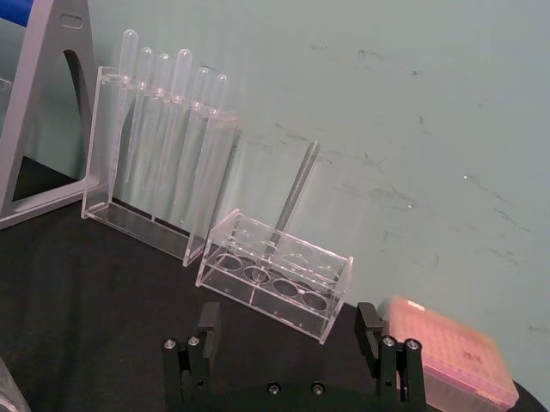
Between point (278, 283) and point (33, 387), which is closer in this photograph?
point (33, 387)

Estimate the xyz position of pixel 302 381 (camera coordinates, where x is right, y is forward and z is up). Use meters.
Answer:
(0.028, 0.315, -0.164)

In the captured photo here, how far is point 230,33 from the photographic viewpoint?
15.09 inches

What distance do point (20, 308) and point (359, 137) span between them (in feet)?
1.197

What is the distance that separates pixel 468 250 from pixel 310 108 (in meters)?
0.240

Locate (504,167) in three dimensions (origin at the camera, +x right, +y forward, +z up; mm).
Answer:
(237, 344, 40)

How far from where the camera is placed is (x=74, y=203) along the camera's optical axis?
1.473 feet

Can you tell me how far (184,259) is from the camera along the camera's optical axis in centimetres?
40.6

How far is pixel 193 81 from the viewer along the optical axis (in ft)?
1.187

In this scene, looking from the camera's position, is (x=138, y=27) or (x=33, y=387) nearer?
(x=33, y=387)

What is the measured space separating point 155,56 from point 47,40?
0.101 metres

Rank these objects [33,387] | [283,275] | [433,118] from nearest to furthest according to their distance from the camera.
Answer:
[33,387]
[433,118]
[283,275]

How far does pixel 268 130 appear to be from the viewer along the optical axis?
1.331 ft

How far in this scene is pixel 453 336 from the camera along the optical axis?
360 mm

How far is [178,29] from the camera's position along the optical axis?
400mm

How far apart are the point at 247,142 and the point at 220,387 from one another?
0.881ft

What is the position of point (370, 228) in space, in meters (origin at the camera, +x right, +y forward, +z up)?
(0.117, 0.405, -0.027)

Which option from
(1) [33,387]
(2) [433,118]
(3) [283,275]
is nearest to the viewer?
(1) [33,387]

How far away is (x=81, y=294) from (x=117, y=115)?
0.688 feet

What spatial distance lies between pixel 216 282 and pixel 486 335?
0.314 m

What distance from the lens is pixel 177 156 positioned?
44.1cm

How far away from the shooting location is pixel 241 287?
1.286ft

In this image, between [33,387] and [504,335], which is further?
[504,335]
